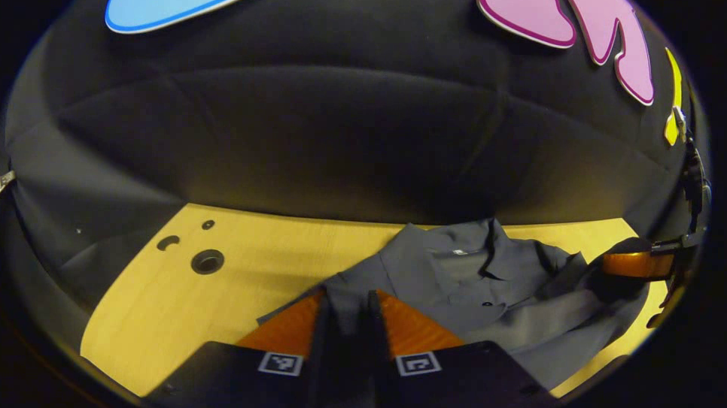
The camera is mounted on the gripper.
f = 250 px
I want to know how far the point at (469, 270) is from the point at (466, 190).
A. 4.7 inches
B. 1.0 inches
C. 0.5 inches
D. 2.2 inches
A. 4.7 inches

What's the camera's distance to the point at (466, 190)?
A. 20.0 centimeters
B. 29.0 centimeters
B. 29.0 centimeters

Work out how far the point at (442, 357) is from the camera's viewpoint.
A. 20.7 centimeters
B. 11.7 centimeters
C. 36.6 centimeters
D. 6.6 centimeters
D. 6.6 centimeters

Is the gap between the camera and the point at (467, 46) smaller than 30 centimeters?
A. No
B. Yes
B. Yes

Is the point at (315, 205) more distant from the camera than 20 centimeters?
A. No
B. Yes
B. Yes

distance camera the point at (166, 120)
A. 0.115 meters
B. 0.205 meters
B. 0.205 meters

